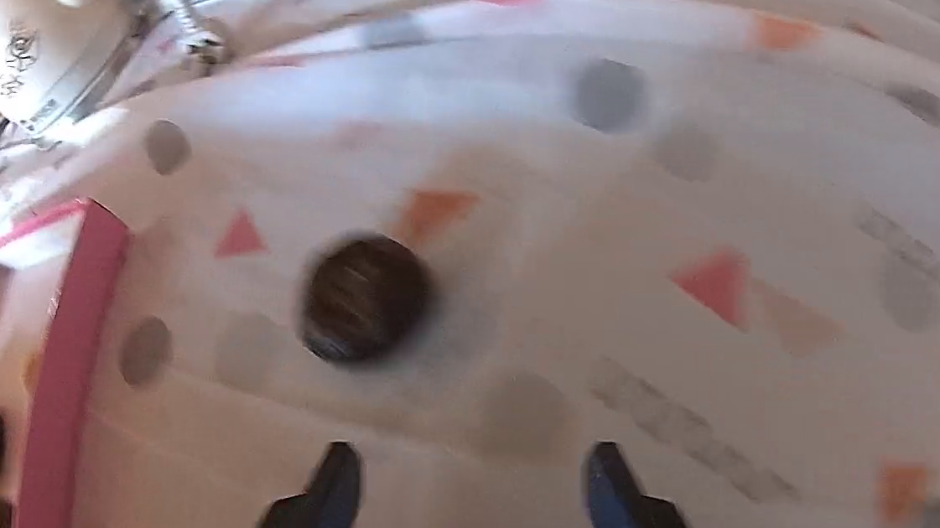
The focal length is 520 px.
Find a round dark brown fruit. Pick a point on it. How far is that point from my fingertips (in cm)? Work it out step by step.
Where the fingertips would meet: at (476, 457), depth ≈ 12.9 cm
Round dark brown fruit: at (368, 292), depth ≈ 15.2 cm
Forward = object depth - fingertip depth = 15.2 - 12.9 = 2.3 cm
Right of the fingertips ≈ -3.2 cm
Down from the fingertips ≈ -4.3 cm
Distance = √(forward² + right² + down²) = √(2.3² + (-3.2)² + (-4.3)²) = 5.8 cm
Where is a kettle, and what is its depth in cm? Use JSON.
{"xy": [75, 23], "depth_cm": 26.3}
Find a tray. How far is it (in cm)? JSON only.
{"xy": [38, 287], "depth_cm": 23.2}
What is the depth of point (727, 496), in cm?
12.7
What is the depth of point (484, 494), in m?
0.143
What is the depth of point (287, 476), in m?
0.156
